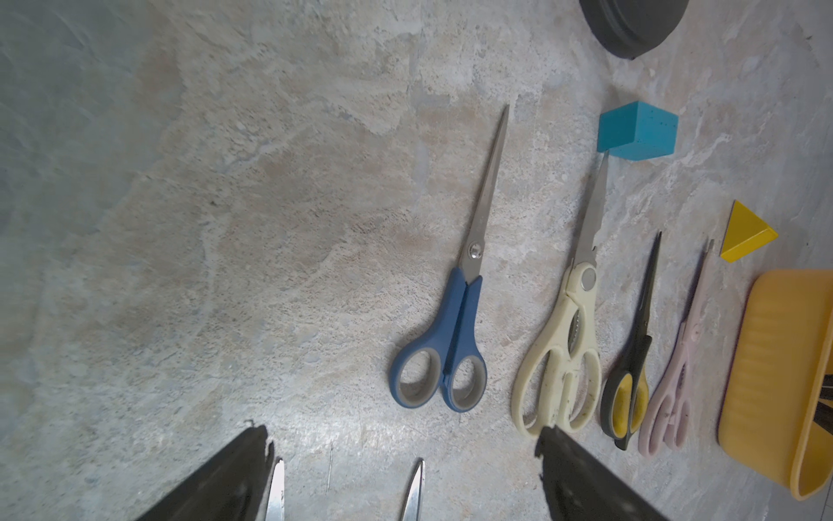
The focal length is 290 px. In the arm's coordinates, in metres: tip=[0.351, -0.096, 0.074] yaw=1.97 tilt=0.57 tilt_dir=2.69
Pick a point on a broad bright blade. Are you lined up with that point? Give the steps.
Broad bright blade: at (585, 252)
Spot straight below the gripper: (352, 364)
Gap right in the picture ≈ 0.167 m
Gap up in the picture ≈ 0.051 m
Picture right, in the arm's axes = (cos(yaw), sin(yaw)) = (cos(1.97), sin(1.97)) = (-0.389, 0.921)
Picture up, in the arm's axes = (-sin(yaw), cos(yaw)) = (-0.921, -0.389)
Move = gap right * picture right + gap up * picture up = 0.167 * (-0.389, 0.921) + 0.051 * (-0.921, -0.389) = (-0.112, 0.134) m
Goal = tip + move = (0.351, -0.096) + (-0.112, 0.134) = (0.239, 0.038) m
Length of the move = sqrt((-0.112)^2 + 0.134^2) = 0.175 m
Lined up (within 0.02 m)? 0.175 >= 0.02, so no
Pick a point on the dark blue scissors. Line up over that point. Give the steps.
Dark blue scissors: at (449, 346)
Spot straight below the gripper: (352, 364)
Gap right in the picture ≈ 0.057 m
Gap up in the picture ≈ 0.002 m
Picture right, in the arm's axes = (cos(yaw), sin(yaw)) = (cos(1.97), sin(1.97)) = (-0.389, 0.921)
Picture up, in the arm's axes = (-sin(yaw), cos(yaw)) = (-0.921, -0.389)
Move = gap right * picture right + gap up * picture up = 0.057 * (-0.389, 0.921) + 0.002 * (-0.921, -0.389) = (-0.024, 0.052) m
Goal = tip + move = (0.351, -0.096) + (-0.024, 0.052) = (0.327, -0.044) m
Length of the move = sqrt((-0.024)^2 + 0.052^2) = 0.057 m
Already lined up (within 0.02 m)? 0.057 >= 0.02, so no
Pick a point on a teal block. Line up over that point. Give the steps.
Teal block: at (637, 129)
Spot straight below the gripper: (352, 364)
Gap right in the picture ≈ 0.181 m
Gap up in the picture ≈ 0.126 m
Picture right, in the arm's axes = (cos(yaw), sin(yaw)) = (cos(1.97), sin(1.97)) = (-0.389, 0.921)
Picture up, in the arm's axes = (-sin(yaw), cos(yaw)) = (-0.921, -0.389)
Move = gap right * picture right + gap up * picture up = 0.181 * (-0.389, 0.921) + 0.126 * (-0.921, -0.389) = (-0.186, 0.118) m
Goal = tip + move = (0.351, -0.096) + (-0.186, 0.118) = (0.165, 0.022) m
Length of the move = sqrt((-0.186)^2 + 0.118^2) = 0.220 m
Already lined up (within 0.02 m)? 0.220 >= 0.02, so no
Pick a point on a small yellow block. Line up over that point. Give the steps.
Small yellow block: at (750, 232)
Spot straight below the gripper: (352, 364)
Gap right in the picture ≈ 0.406 m
Gap up in the picture ≈ 0.067 m
Picture right, in the arm's axes = (cos(yaw), sin(yaw)) = (cos(1.97), sin(1.97)) = (-0.389, 0.921)
Picture up, in the arm's axes = (-sin(yaw), cos(yaw)) = (-0.921, -0.389)
Move = gap right * picture right + gap up * picture up = 0.406 * (-0.389, 0.921) + 0.067 * (-0.921, -0.389) = (-0.220, 0.348) m
Goal = tip + move = (0.351, -0.096) + (-0.220, 0.348) = (0.131, 0.252) m
Length of the move = sqrt((-0.220)^2 + 0.348^2) = 0.412 m
Already lined up (within 0.02 m)? 0.412 >= 0.02, so no
